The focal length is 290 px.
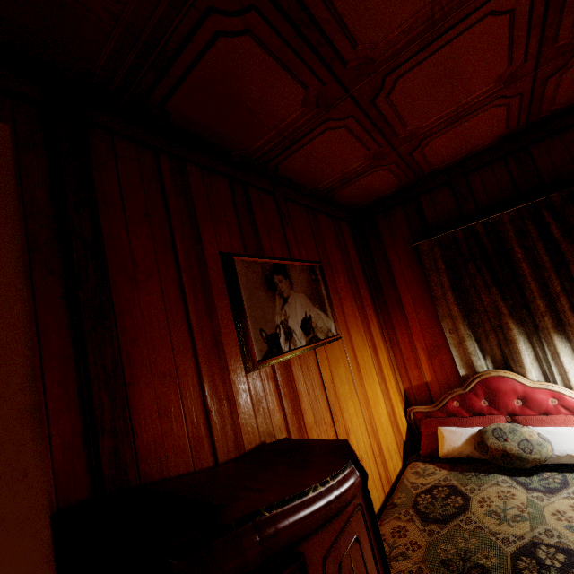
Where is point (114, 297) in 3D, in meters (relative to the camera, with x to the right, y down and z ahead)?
(-0.63, 0.04, 1.05)

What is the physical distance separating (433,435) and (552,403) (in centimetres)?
90

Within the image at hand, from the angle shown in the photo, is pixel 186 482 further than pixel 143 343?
No

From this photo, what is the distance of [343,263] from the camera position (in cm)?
272

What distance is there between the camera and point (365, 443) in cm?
210

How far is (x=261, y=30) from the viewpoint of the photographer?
42.9 inches

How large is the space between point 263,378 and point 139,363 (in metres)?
0.65

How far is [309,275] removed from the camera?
7.06 feet

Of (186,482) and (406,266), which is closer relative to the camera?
(186,482)

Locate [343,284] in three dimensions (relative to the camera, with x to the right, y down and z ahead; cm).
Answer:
(50, -2, 258)

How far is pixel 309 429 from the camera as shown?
5.49 feet

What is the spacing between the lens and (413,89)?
1.59 metres

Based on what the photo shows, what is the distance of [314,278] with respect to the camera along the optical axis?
2191mm

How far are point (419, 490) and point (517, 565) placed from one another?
29.6 inches

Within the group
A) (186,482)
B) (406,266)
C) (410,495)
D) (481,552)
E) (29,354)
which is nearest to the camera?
(29,354)

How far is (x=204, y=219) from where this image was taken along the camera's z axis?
1.50m

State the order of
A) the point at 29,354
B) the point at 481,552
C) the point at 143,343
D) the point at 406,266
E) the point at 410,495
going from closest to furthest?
the point at 29,354 → the point at 143,343 → the point at 481,552 → the point at 410,495 → the point at 406,266

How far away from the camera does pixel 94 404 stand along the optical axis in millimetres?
912

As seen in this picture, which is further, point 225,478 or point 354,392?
point 354,392

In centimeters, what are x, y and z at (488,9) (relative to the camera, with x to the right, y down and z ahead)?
(87, -119, 123)

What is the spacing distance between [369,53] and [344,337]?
1792 millimetres

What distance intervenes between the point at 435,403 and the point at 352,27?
282 centimetres

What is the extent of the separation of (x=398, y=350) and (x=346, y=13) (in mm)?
2740
